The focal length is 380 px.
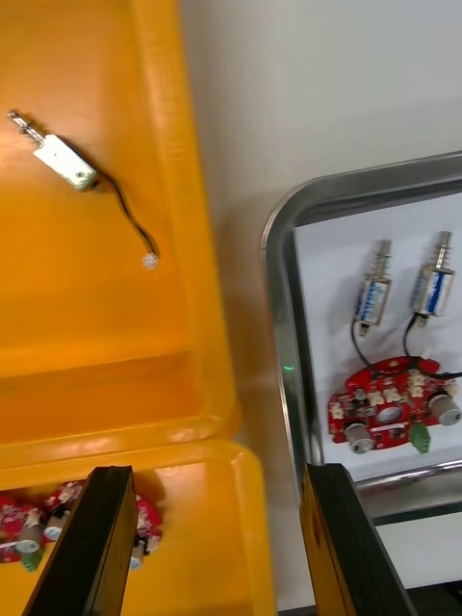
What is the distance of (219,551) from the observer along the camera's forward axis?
12.69 inches

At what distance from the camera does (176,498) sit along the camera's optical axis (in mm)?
299

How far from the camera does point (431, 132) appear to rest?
0.218m

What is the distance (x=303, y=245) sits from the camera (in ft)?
0.763

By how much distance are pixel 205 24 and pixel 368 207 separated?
13.4 cm

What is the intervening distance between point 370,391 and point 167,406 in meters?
0.141

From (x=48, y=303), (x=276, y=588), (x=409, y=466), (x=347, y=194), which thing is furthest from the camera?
(x=276, y=588)

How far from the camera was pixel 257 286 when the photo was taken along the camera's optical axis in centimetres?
24.3

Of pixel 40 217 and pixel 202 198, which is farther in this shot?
pixel 40 217

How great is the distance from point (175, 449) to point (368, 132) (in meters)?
0.208

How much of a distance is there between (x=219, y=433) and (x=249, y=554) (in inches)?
3.74

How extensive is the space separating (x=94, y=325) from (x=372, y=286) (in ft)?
0.577

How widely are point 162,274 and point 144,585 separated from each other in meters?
0.288

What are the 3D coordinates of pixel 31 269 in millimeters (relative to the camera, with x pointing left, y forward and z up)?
(116, 230, 18)

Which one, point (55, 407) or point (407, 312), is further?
point (407, 312)

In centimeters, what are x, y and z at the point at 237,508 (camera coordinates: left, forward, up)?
(-0.9, 22.2, -12.4)

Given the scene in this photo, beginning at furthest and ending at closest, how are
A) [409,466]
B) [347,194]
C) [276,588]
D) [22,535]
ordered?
[276,588] → [409,466] → [22,535] → [347,194]

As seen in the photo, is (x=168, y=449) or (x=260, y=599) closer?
(x=168, y=449)

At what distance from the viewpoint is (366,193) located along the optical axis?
200 mm

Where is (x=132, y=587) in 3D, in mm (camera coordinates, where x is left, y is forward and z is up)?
(80, 332, -257)

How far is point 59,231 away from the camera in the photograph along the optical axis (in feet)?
0.732

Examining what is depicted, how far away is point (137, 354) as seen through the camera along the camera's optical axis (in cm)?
25.4

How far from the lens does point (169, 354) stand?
25.5cm
